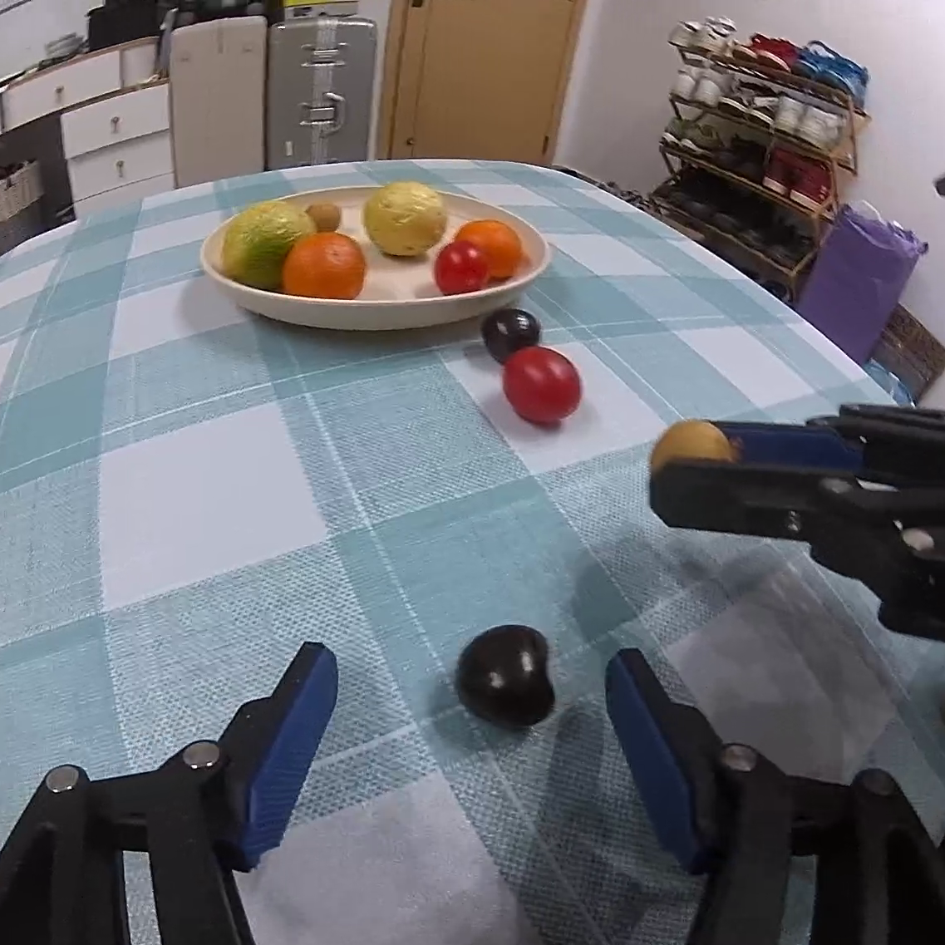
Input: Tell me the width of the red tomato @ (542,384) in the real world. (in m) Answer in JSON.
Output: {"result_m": 0.029}
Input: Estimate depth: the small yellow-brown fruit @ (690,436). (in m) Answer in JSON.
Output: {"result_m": 0.129}
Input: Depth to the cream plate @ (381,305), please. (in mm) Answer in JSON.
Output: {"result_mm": 192}
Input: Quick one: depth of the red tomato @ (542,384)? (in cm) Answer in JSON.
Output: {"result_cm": 18.1}
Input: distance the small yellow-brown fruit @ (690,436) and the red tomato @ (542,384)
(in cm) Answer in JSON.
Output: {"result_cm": 6.7}
